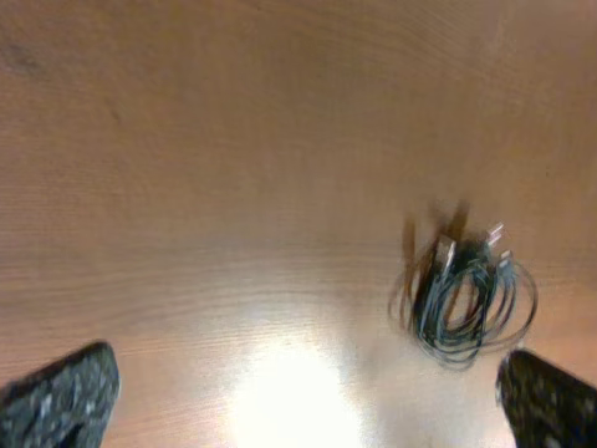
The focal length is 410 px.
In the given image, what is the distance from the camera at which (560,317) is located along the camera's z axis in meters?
0.448

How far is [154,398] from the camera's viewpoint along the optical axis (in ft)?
0.779

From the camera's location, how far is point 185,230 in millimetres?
227

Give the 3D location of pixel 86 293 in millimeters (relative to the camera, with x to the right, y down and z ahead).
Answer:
(-108, 35, 209)

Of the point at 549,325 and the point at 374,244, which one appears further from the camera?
the point at 549,325

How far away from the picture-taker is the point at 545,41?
0.343 m

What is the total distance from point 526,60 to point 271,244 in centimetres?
27.6

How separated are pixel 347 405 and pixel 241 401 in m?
0.092

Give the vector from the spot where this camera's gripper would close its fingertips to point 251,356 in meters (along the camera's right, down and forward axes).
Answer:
(-0.034, 0.052, 0.168)

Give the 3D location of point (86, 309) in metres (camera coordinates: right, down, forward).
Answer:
(-0.108, 0.044, 0.211)

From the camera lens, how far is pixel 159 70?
205mm

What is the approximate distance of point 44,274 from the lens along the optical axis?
7.84 inches

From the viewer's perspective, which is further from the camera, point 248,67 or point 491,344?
point 491,344

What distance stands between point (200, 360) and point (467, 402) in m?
0.285

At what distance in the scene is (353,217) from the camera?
0.918 feet

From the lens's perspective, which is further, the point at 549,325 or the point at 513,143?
the point at 549,325

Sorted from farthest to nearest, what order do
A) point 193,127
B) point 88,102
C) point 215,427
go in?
point 215,427
point 193,127
point 88,102

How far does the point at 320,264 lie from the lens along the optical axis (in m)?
0.274

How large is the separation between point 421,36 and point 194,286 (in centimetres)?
22.6

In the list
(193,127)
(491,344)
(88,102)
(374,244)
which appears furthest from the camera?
(491,344)

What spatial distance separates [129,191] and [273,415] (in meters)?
0.178

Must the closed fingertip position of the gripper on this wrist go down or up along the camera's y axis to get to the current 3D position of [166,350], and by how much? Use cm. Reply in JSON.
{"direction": "down", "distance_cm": 3.9}

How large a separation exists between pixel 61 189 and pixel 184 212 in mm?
59

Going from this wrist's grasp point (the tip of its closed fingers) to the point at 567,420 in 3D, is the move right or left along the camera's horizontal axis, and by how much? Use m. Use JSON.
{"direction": "right", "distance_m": 0.046}

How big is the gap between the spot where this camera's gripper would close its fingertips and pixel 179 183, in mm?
153

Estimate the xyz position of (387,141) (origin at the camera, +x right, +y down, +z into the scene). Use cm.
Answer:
(6.3, -5.8, 28.2)

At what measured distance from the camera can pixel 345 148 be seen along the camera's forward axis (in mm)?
266
